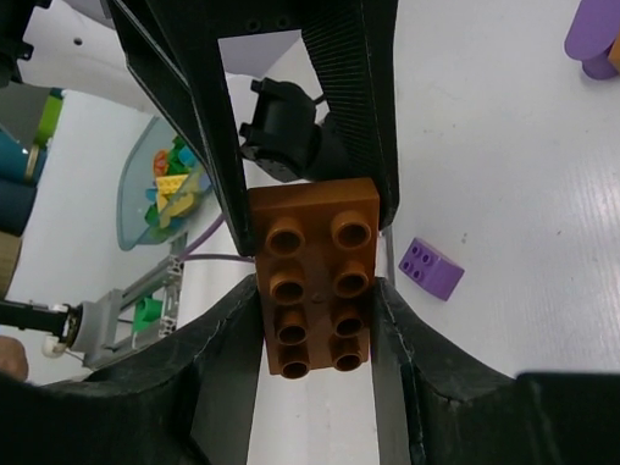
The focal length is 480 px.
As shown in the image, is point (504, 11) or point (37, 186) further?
point (37, 186)

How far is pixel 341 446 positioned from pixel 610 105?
0.37 meters

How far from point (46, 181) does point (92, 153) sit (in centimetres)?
64.9

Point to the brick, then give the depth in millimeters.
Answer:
[315,277], 128 millimeters

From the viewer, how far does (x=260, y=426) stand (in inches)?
23.24

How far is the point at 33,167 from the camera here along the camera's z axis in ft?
7.51

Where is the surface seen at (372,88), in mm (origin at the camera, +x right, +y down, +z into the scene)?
(14, -33, 108)

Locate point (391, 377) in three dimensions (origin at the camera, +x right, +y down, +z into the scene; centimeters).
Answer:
(1.4, 2.6, 8.5)

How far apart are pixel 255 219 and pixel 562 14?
1.309 feet

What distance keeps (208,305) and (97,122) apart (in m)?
1.34

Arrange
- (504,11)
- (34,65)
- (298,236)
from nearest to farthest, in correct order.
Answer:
1. (298,236)
2. (34,65)
3. (504,11)

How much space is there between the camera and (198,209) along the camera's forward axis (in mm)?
923

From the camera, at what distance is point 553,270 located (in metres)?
0.34

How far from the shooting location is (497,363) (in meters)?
0.35

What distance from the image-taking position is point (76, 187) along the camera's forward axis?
180.0 centimetres

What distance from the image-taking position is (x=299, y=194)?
118 mm

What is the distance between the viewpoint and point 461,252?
0.41 meters

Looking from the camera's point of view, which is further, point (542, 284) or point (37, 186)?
point (37, 186)
